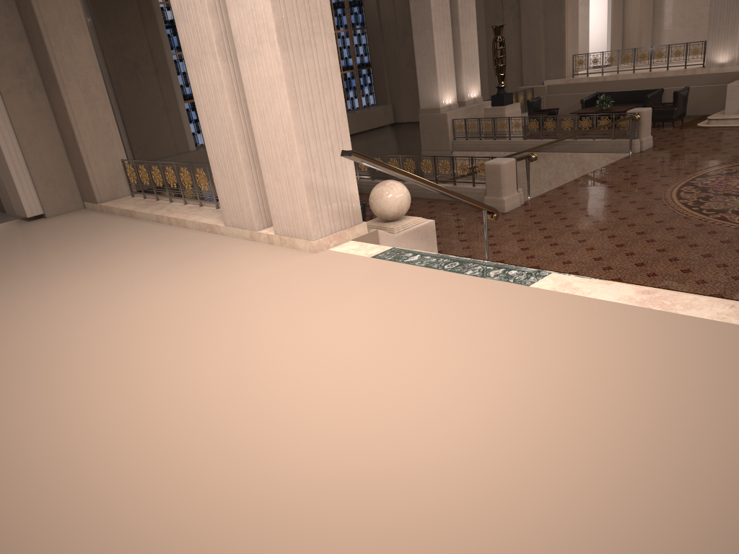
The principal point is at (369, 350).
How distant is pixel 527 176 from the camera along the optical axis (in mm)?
10875

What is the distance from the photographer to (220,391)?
13.4 feet

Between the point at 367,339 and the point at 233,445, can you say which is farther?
the point at 367,339

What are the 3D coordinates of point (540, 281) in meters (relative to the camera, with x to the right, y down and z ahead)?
(1.34, -0.54, 4.99)

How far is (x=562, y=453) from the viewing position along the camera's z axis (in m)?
3.00

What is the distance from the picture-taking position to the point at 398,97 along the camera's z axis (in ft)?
77.9

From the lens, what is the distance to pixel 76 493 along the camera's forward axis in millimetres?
3277

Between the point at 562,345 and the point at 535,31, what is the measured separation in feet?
58.8

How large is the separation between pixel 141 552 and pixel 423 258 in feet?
12.7

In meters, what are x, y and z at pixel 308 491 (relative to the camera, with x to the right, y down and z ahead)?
(-0.29, 0.67, 3.01)

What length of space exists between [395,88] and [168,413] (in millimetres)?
22315

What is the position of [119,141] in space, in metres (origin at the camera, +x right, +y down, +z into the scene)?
(-4.14, -3.46, 10.53)

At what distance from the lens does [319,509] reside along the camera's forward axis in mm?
2882

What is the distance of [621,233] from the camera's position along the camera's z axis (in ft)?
28.7

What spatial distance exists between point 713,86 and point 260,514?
17380 mm

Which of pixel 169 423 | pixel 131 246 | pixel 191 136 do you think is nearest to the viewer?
pixel 169 423

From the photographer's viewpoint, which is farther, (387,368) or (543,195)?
(543,195)

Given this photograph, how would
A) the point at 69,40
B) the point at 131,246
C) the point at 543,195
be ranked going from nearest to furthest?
the point at 131,246
the point at 69,40
the point at 543,195

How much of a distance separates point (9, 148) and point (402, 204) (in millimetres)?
6828

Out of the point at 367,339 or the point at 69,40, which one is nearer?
the point at 367,339

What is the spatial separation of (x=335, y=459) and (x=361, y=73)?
23187 millimetres

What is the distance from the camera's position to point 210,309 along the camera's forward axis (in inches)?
217

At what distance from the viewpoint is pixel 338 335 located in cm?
461
